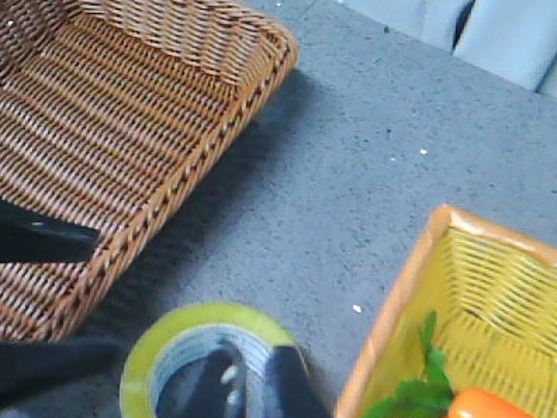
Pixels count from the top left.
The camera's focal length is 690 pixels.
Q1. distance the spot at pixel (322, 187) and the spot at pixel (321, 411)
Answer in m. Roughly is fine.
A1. Around 0.45 metres, point to point.

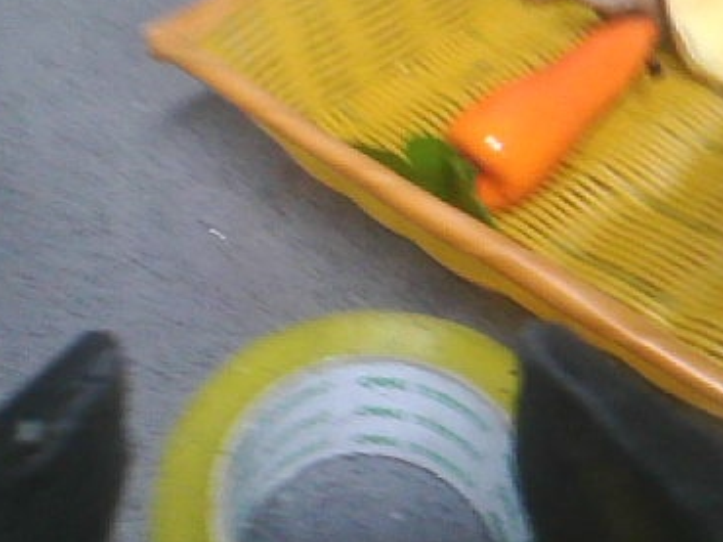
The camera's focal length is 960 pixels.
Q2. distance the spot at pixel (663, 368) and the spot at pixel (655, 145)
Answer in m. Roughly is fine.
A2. Around 0.17 metres, point to point.

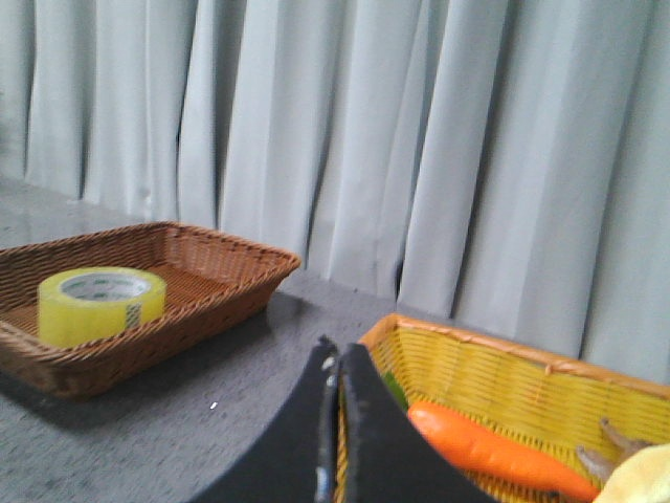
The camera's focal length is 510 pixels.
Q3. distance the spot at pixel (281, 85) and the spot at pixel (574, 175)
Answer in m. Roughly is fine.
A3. Around 0.42 metres, point to point.

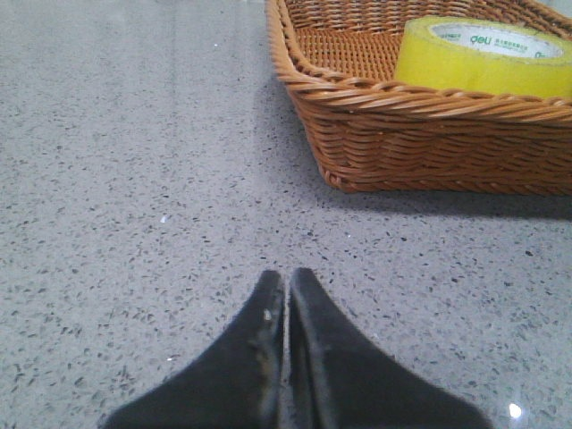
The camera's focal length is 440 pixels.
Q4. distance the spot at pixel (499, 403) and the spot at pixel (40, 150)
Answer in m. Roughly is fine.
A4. Around 0.25 metres, point to point.

